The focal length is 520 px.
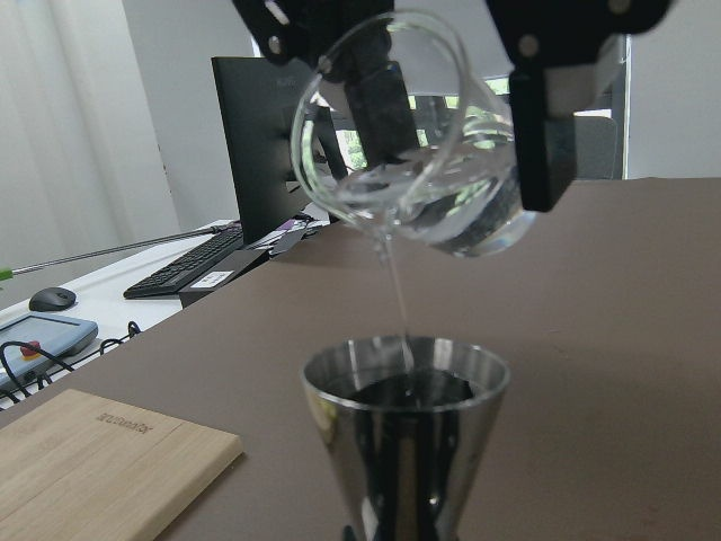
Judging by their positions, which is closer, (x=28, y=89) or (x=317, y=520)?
(x=317, y=520)

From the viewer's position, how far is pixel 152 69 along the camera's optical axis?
2191 millimetres

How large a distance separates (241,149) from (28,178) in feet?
6.804

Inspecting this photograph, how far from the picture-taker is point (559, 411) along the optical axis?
436 mm

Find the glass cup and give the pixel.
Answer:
(417,148)

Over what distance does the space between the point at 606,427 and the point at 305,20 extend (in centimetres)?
38.7

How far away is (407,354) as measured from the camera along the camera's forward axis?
5.53 inches

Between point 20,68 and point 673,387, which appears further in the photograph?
point 20,68

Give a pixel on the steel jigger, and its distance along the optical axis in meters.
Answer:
[406,440], 0.102 meters

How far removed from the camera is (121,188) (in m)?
2.406

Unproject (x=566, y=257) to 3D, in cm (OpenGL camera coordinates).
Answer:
(29.7, 2.3, -76.0)

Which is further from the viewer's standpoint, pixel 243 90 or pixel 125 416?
pixel 243 90

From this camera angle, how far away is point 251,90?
36.88 inches

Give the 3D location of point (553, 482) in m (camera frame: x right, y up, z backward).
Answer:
(0.134, -0.146, -0.365)

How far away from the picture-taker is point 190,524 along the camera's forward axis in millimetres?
373

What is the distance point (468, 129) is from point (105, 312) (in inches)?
43.31

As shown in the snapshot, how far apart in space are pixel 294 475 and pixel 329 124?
13.34 inches

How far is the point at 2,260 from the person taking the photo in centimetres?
237.2

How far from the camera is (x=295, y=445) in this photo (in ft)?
1.445
